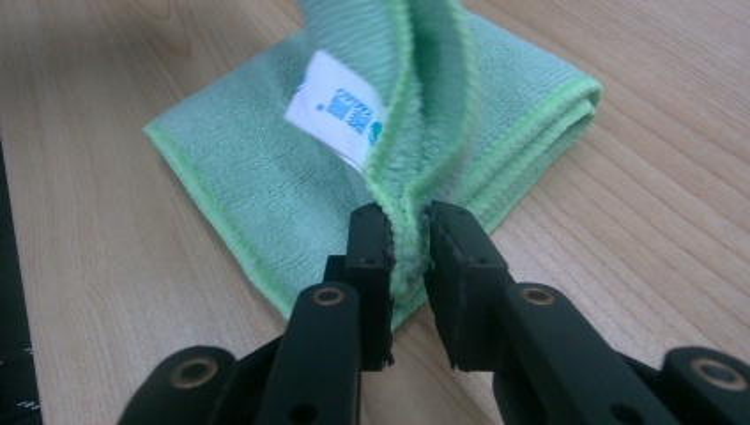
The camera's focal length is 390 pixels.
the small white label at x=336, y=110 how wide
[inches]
That'd be about 0.9 inches.
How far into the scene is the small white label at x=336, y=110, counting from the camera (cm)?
I'd estimate 9.5 centimeters.
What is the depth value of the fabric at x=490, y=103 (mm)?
125 millimeters or so.
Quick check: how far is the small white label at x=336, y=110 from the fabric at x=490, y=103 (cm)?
Approximately 5.7 centimeters.
